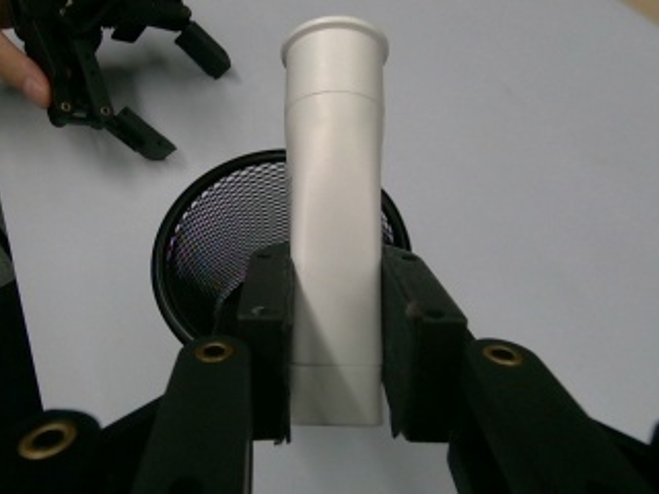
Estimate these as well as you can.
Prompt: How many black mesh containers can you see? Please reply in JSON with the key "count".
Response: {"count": 1}

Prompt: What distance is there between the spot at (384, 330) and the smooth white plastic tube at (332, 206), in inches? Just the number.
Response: 1.1

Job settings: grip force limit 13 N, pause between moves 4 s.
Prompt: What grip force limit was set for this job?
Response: 13 N

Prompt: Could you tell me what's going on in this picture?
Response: A black gripper holds a white tube-shaped object above a round black mesh container on a pale surface, with part of a hand and another black mechanical device at the upper left.

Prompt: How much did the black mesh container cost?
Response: Can't tell from the photo.

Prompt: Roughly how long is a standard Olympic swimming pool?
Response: An Olympic swimming pool is 50 metres long.

